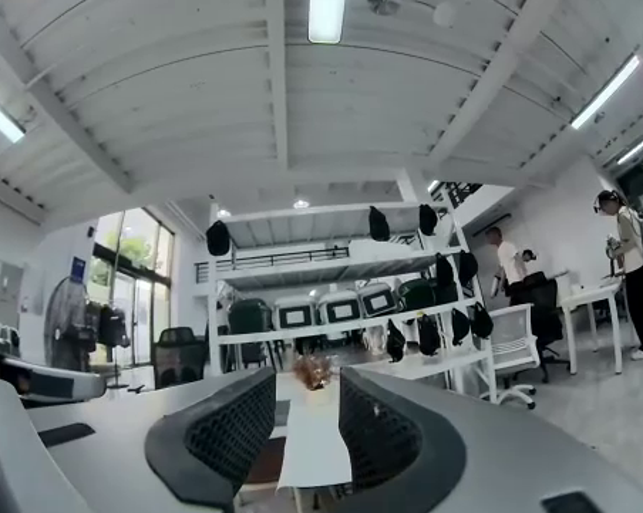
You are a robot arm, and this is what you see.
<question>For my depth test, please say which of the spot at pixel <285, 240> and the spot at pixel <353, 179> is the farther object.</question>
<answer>the spot at pixel <353, 179></answer>
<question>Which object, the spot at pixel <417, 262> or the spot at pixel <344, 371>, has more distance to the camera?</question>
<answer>the spot at pixel <417, 262></answer>
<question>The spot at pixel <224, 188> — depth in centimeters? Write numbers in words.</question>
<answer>two hundred eighteen centimetres</answer>
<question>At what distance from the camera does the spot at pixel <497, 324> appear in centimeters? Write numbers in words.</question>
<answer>one hundred forty-eight centimetres</answer>
